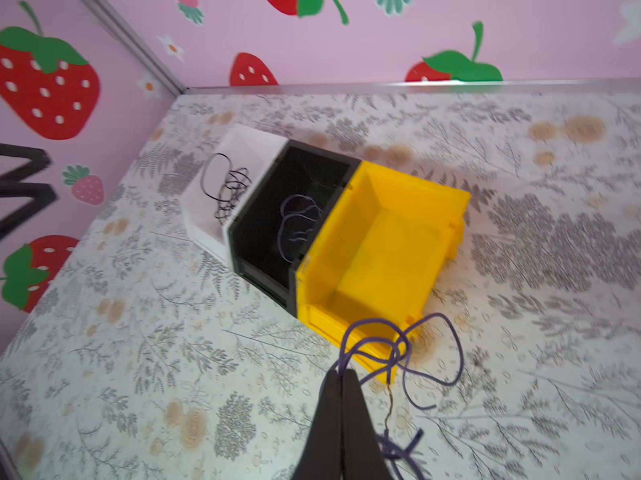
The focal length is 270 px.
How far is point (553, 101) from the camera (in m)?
0.343
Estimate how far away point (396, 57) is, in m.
0.437
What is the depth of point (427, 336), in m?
0.284
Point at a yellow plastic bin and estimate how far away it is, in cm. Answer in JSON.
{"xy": [390, 234], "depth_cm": 34.2}
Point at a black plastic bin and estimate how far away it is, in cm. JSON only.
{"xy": [310, 172], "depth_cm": 39.9}
